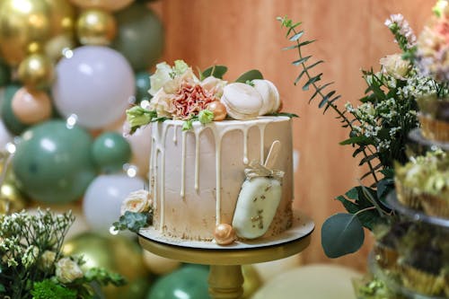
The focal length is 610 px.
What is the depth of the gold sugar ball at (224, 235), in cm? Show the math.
Edges: (224, 223), (224, 245)
Actual size ≈ 5.1 cm
Size in the image = 245 - 223 = 22 px
Depth = focal length * actual size / size in the image = 610 * 5.1 / 22 = 141.4 cm
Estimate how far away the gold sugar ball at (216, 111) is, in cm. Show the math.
Edges: (213, 101), (223, 120)
Actual size ≈ 5.1 cm
Size in the image = sqrt((223 - 213)^2 + (120 - 101)^2) = 21 px
Depth = focal length * actual size / size in the image = 610 * 5.1 / 21 = 148.1 cm
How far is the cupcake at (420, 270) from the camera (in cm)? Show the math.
Edges: (400, 273), (448, 273)
Actual size ≈ 7.4 cm
Size in the image = 448 - 400 = 48 px
Depth = focal length * actual size / size in the image = 610 * 7.4 / 48 = 94.0 cm
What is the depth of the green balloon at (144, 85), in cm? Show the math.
Edges: (139, 72), (139, 103)
Actual size ≈ 12.8 cm
Size in the image = 103 - 72 = 31 px
Depth = focal length * actual size / size in the image = 610 * 12.8 / 31 = 251.9 cm
